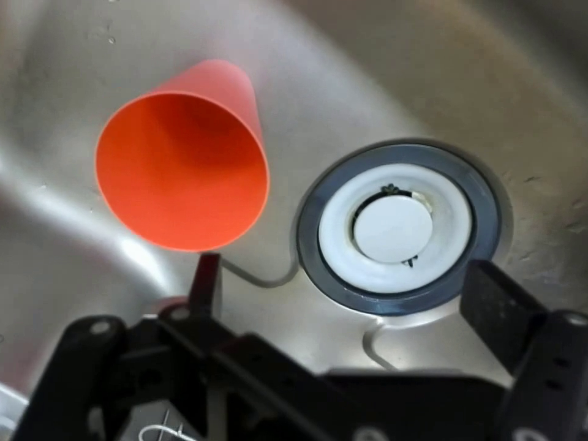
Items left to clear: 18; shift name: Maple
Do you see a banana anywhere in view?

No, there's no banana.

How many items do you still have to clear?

I still have 18 items to clear.

How far does the camera sit from the spot at <427, 352> (centimetres)? Leave out the unit.

50.0

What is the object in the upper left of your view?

An orange-red cup.

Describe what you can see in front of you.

I'm looking down into a metal sink with an orange-red cup in it. To the right of the cup is a round drain with a dark rim and a white cover. My black gripper shows along the bottom of the view.

